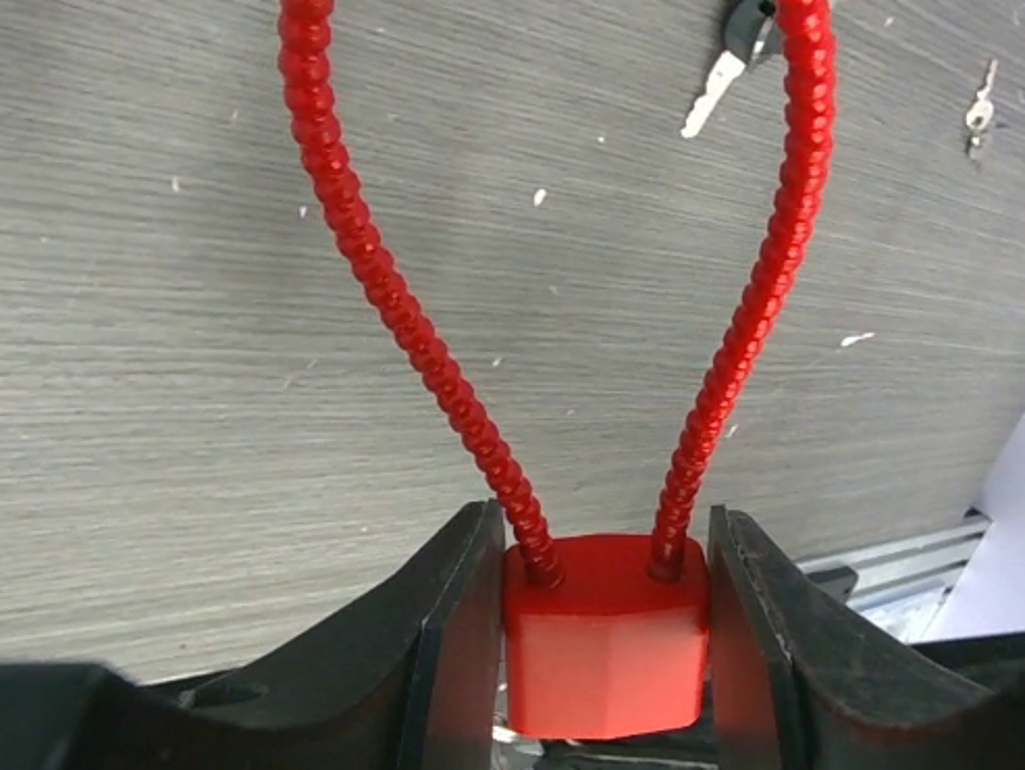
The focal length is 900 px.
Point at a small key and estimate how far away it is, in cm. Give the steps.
Position in the image: (728, 67)
Opposite edges: (682, 136), (735, 57)
Apparent size = √((735 - 682)² + (136 - 57)²) = 95 px
Physical size ≈ 3.3 cm
Distance from the camera = focal length × physical size / apparent size = 900 × 3.3 / 95 = 31.3 cm
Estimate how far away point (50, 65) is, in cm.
19.9
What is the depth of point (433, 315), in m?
0.299
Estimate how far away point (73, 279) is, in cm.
22.5
